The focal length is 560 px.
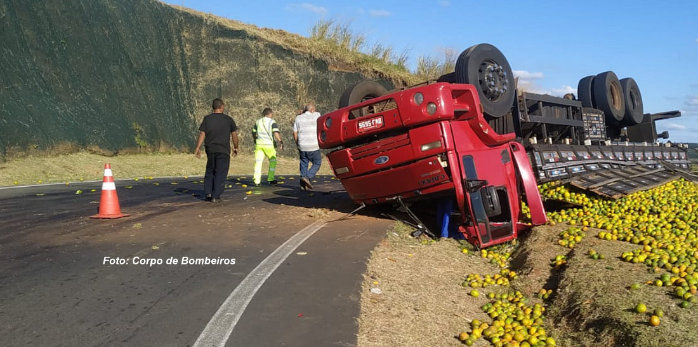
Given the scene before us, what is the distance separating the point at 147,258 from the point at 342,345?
2.95 m

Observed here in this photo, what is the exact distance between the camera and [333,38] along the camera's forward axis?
31072 mm

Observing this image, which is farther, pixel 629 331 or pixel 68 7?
pixel 68 7

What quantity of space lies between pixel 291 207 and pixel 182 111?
15.9m

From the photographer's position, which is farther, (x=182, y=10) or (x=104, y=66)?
(x=182, y=10)

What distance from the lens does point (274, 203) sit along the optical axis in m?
10.2

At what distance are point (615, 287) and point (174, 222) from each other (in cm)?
569

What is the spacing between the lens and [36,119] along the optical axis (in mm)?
17571

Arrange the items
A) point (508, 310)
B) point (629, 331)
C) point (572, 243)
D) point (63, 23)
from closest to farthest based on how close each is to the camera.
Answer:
1. point (629, 331)
2. point (508, 310)
3. point (572, 243)
4. point (63, 23)

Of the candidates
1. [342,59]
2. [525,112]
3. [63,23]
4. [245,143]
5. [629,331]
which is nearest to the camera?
[629,331]

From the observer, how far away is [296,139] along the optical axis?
1237cm

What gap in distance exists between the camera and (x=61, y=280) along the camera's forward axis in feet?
16.6

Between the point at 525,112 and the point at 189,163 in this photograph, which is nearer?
the point at 525,112

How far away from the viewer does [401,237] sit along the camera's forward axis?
25.1ft

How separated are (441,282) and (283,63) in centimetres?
2330

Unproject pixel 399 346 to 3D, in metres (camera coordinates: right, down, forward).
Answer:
(0.37, 1.25, 4.06)

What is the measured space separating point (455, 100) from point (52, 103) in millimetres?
15832

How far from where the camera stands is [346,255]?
6385 mm

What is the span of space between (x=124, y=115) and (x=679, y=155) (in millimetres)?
18598

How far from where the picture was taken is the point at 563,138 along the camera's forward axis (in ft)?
40.4

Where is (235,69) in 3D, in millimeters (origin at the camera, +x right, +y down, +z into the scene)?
(-5290, -4850, 26401)

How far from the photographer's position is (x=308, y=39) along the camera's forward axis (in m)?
30.6

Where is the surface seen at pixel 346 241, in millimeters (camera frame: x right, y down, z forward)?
(-27, 857, 7135)
